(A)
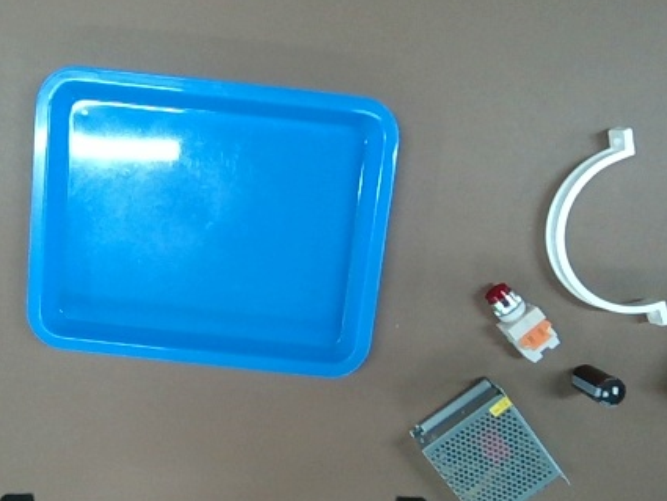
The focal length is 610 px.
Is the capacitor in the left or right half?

Right

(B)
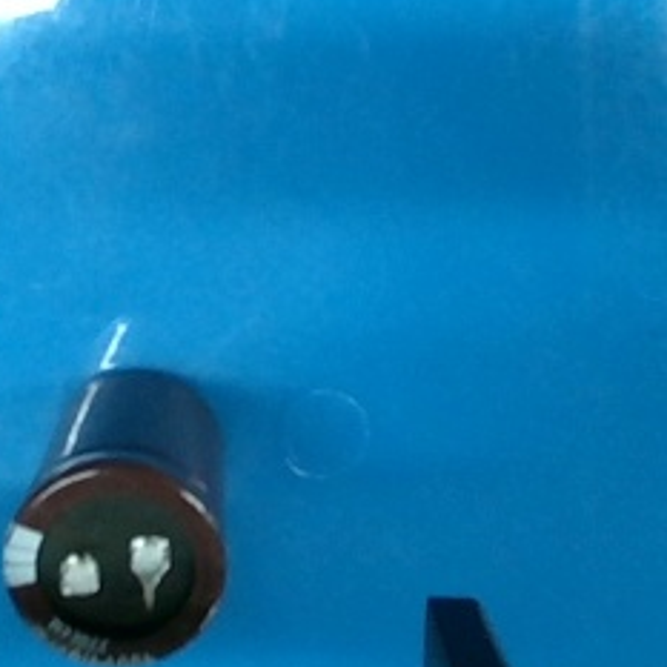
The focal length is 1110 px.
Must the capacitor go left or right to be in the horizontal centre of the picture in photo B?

Right

